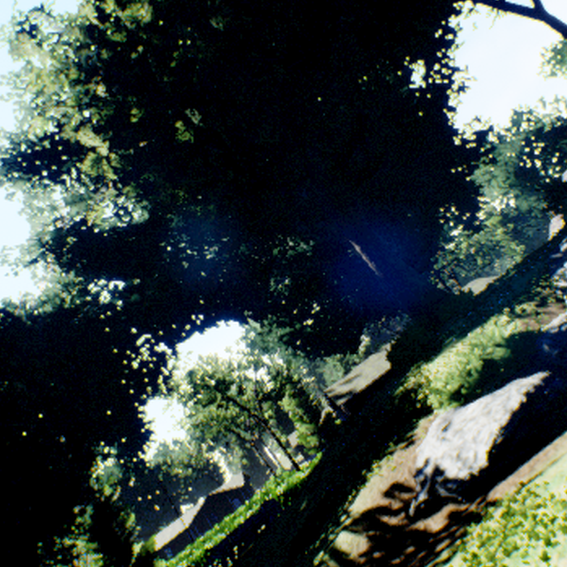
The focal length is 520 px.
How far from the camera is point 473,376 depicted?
12.9 m

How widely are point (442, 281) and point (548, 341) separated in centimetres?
5585

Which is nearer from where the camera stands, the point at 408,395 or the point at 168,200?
the point at 408,395

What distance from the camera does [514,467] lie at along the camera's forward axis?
1067 centimetres

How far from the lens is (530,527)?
7603mm

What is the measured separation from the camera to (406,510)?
38.5ft

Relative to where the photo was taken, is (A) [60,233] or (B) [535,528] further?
(A) [60,233]

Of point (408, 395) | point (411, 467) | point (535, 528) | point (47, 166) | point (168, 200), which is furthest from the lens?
point (47, 166)

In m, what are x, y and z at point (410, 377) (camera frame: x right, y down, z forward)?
(4.59, 3.37, 19.17)

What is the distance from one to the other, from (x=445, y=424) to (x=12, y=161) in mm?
29989

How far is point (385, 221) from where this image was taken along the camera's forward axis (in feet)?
128

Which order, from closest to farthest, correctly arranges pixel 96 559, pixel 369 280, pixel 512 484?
pixel 512 484 < pixel 369 280 < pixel 96 559

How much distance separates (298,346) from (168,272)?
1875 centimetres

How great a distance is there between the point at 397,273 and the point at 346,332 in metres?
15.7

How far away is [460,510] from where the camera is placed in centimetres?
1051

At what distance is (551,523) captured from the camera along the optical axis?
7208 mm

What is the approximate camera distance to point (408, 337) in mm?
22715

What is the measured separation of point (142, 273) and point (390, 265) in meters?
14.3

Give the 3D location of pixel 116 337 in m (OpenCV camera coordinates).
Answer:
(-11.10, 3.44, 34.53)

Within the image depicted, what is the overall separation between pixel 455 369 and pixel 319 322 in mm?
28638

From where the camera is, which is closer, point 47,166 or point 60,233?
point 60,233

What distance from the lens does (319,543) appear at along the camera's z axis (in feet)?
44.0

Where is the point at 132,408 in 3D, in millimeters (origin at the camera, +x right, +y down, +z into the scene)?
(-11631, 9469, 40385)
